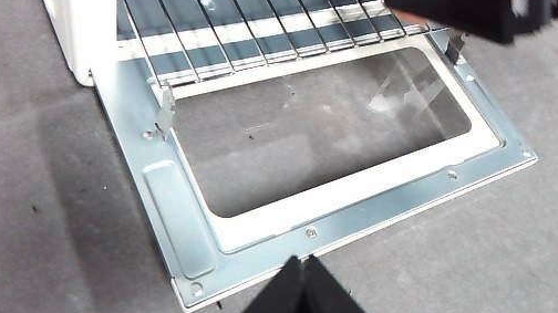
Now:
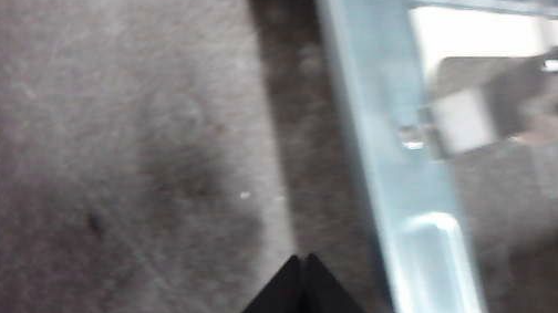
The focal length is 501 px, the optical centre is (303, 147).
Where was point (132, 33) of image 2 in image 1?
[42, 136]
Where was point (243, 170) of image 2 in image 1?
[103, 177]
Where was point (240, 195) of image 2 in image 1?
[103, 187]
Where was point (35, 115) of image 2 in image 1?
[5, 174]
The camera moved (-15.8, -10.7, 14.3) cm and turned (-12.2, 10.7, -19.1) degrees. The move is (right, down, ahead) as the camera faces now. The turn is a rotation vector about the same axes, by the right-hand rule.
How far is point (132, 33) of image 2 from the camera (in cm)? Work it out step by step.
Match in image 1: (42, 136)
Lens distortion: small
Without the rotation = (42, 136) rotated by (12.2, -10.7, 19.1) degrees = (-66, -99)
Parallax in x = -66 - 132 = -198 px
Pixels from centre = -66 - 303 = -369 px
Depth = (focal length × move right - pixels from centre × move ahead) / parallax = (501 × (-15.8) - (-369) × 14.3) / (-198) = (-7915.8 - (-5276.7)) / (-198) = -2639.1 / (-198) = 13.3 cm
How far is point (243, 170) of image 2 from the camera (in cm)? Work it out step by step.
Match in image 1: (103, 177)
Lens distortion: small
Without the rotation = (103, 177) rotated by (12.2, -10.7, 19.1) degrees = (-1, -24)
Parallax in x = -1 - 243 = -244 px
Pixels from centre = -1 - 303 = -304 px
Depth = (focal length × move right - pixels from centre × move ahead) / parallax = (501 × (-15.8) - (-304) × 14.3) / (-244) = (-7915.8 - (-4347.2)) / (-244) = -3568.6 / (-244) = 14.6 cm
